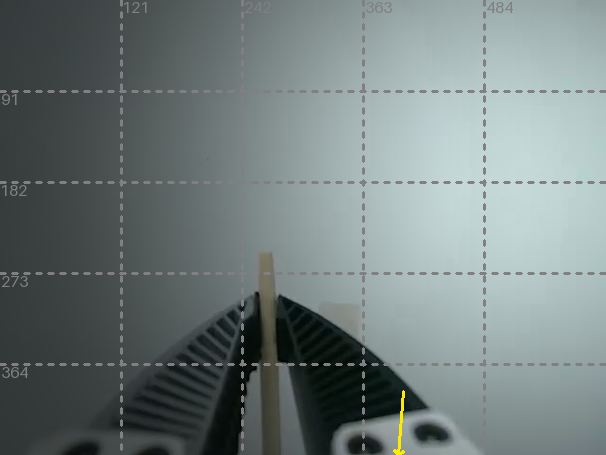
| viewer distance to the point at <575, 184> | 60 cm |
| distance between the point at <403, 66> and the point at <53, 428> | 61 cm |
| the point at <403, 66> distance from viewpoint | 56 cm |
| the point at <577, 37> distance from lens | 58 cm |
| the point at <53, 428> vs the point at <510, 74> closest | The point at <53, 428> |
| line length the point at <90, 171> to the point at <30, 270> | 13 cm |
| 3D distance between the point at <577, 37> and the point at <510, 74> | 11 cm |
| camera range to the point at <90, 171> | 50 cm |
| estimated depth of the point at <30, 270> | 49 cm |
